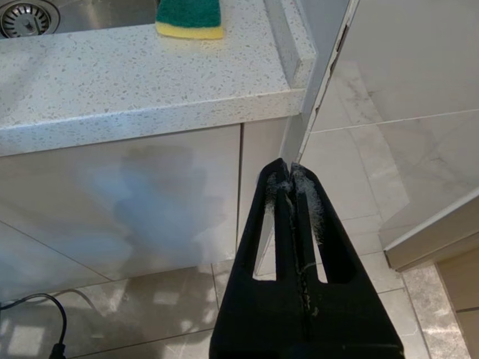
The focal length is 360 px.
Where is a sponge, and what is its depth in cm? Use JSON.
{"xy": [189, 5], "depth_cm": 31.5}
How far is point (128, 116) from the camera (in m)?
0.295
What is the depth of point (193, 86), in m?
0.302
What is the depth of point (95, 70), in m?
0.306
